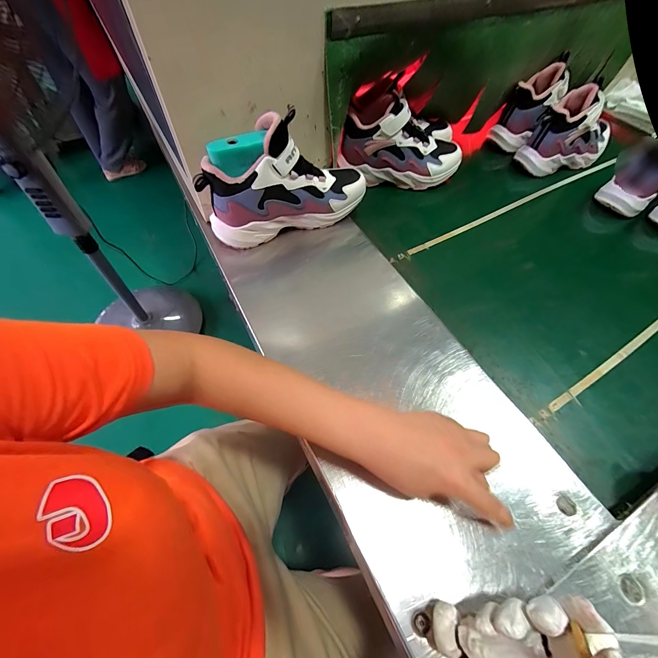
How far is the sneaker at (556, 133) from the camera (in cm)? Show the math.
Edge pixels: (601, 78), (517, 162)
Actual span across the view ≈ 24.9 cm
Span in the image = √((601 - 517)² + (162 - 78)²) = 119 px
Focal length ≈ 320 px
Distance from the camera = focal length · actual span / span in the image = 320 · 24.9 / 119 = 67.0 cm
